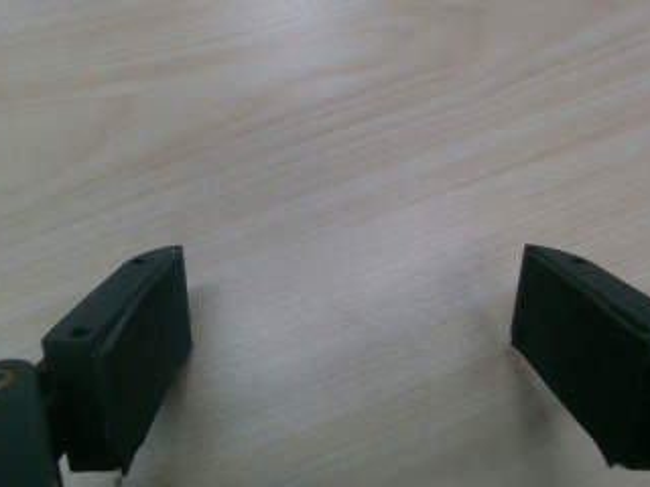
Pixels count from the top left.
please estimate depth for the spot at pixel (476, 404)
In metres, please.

0.105 m

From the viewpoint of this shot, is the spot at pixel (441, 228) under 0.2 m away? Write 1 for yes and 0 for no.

1

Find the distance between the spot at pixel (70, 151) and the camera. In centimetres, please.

12.4 cm

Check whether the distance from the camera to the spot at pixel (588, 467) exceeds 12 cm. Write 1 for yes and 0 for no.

0

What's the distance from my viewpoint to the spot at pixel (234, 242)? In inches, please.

4.6 in

